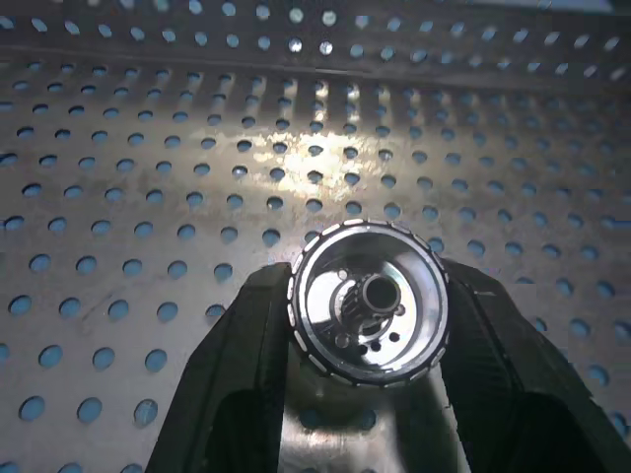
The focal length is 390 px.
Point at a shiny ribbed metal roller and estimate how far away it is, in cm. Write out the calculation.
Location: (367, 295)
Endpoints: (367, 221), (367, 384)
Span in pixels = 384 - 221 = 163 px
Physical span ≈ 3.8 cm
Depth = focal length · physical span / span in pixels = 390 · 3.8 / 163 = 9.1 cm
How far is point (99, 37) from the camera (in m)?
0.190
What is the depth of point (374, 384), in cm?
8.2
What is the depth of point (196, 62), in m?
0.197
